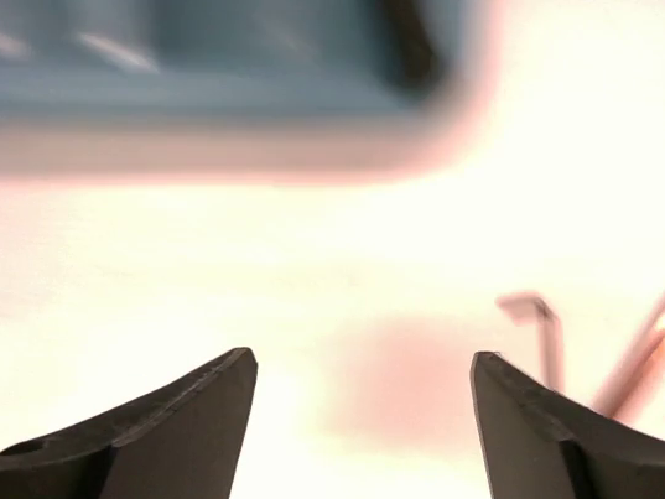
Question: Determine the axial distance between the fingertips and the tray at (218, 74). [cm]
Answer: ~16.1 cm

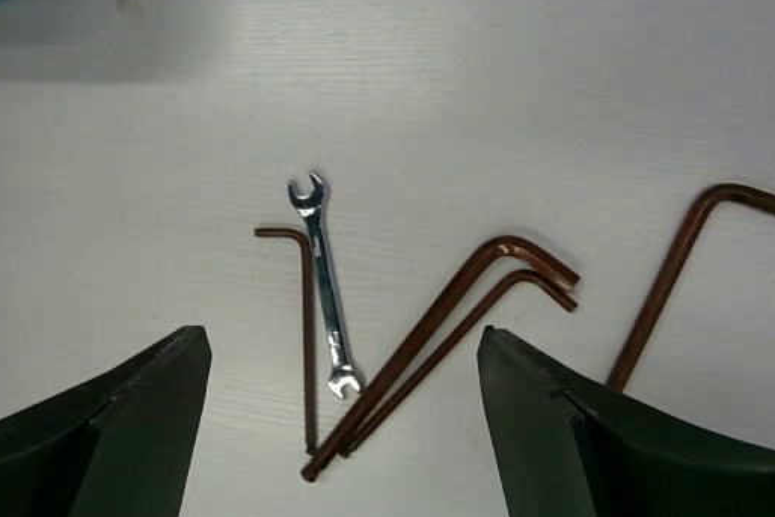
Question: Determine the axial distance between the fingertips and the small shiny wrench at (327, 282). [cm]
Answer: ~11.2 cm

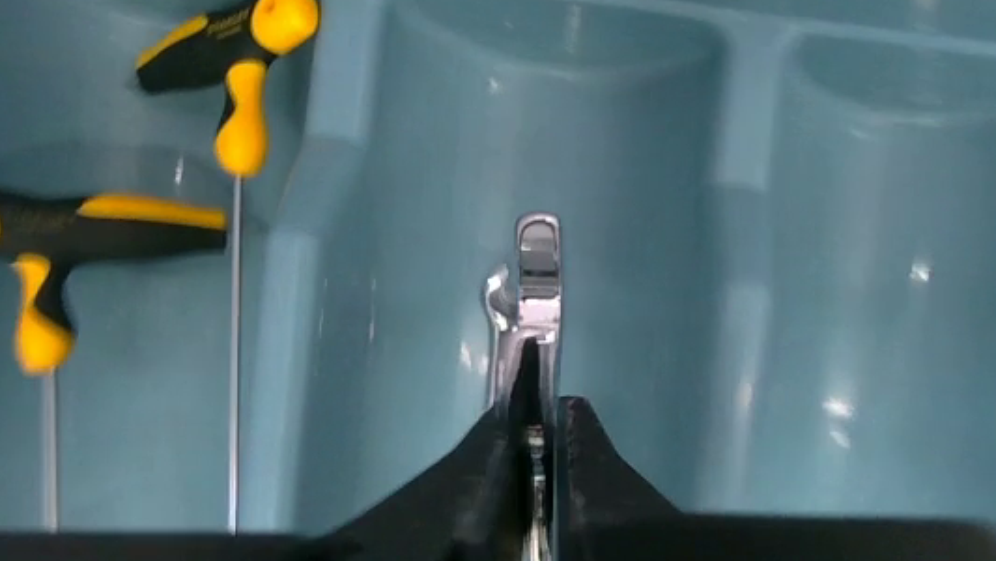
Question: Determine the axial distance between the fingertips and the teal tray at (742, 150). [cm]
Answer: ~9.1 cm

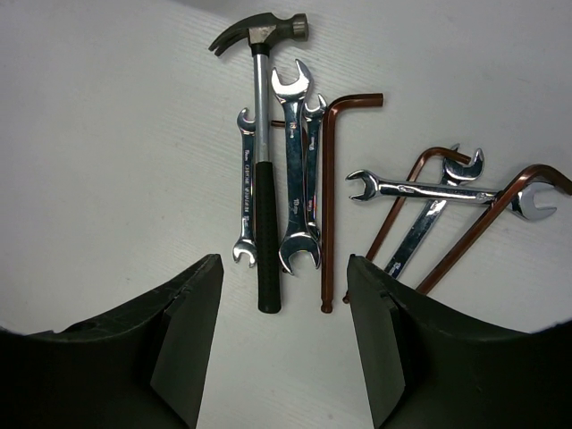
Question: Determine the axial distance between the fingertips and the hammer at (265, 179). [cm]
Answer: ~12.7 cm

